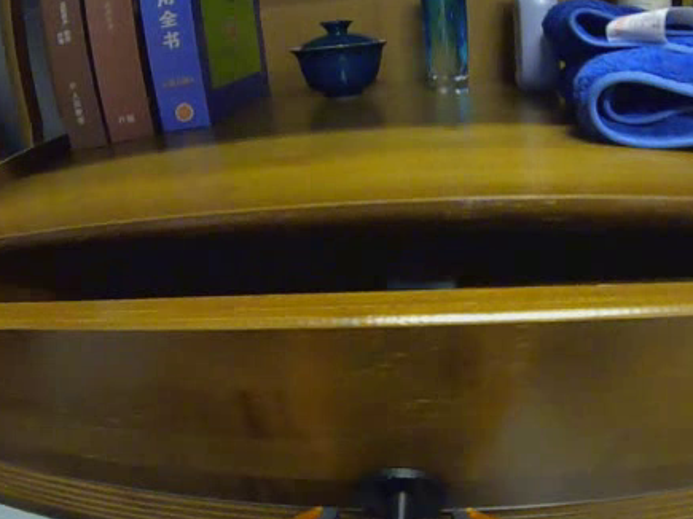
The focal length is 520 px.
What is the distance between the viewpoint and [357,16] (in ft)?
1.419

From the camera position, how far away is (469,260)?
0.162 meters

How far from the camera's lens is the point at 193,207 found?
172 millimetres

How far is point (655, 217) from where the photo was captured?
141mm

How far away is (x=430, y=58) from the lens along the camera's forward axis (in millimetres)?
373

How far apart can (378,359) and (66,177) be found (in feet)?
0.777

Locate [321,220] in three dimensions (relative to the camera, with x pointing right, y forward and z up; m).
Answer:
(-0.008, 0.157, 0.014)

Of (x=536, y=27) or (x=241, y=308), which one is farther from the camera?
(x=536, y=27)

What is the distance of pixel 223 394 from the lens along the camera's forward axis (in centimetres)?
12.4

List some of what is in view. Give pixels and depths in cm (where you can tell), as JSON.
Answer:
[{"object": "small dark round knob", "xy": [399, 499], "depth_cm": 12.1}, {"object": "small blue lidded cup", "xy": [338, 58], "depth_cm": 34.5}, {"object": "wooden drawer", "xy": [419, 392]}, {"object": "blue bottle", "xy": [443, 15], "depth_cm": 34.5}, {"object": "wooden countertop", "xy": [387, 169], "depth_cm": 18.6}, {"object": "white bottle", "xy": [536, 18]}]

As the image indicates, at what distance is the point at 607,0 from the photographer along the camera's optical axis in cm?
38.6

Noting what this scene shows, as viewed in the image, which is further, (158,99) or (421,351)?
(158,99)

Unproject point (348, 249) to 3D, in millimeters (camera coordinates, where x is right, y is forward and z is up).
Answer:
(0, 163, 4)

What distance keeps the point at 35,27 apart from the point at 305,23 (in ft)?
0.796

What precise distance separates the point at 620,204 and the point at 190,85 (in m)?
0.290

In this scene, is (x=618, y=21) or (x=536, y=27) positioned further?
(x=536, y=27)

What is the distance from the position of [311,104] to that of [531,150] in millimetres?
215

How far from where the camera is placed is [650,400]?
10.8cm
